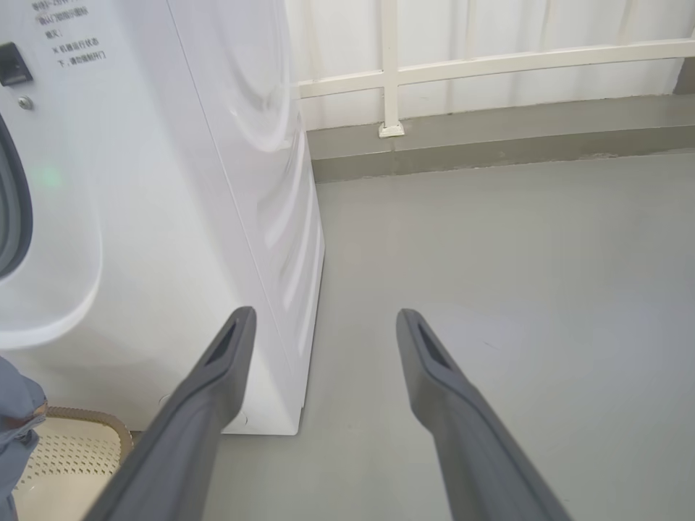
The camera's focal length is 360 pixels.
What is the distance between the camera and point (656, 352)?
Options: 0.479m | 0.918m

0.479m

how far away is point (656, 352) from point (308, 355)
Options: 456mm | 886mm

456mm

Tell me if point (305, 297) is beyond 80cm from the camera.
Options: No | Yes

No

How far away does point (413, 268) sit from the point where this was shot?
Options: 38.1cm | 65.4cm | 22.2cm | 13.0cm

65.4cm

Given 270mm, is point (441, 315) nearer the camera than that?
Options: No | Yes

No

